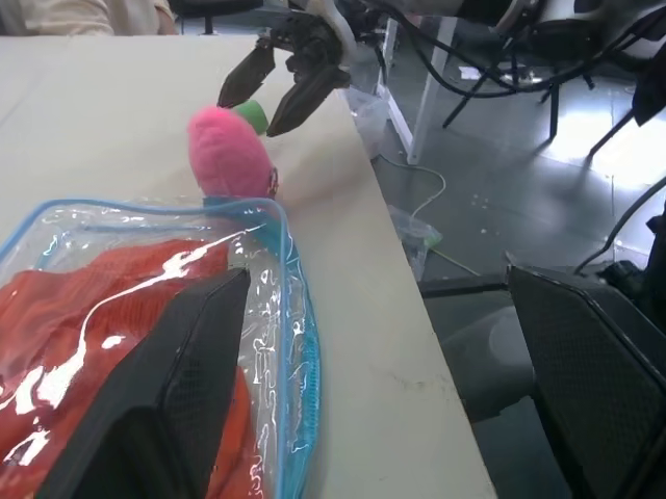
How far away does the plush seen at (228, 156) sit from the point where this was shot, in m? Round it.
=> 0.31 m
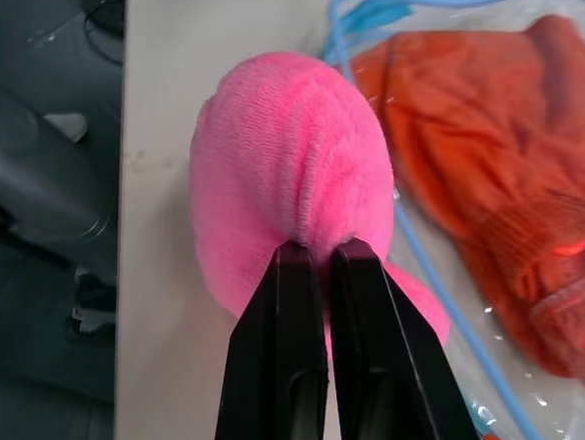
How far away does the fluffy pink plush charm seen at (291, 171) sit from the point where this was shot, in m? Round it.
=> 0.09 m
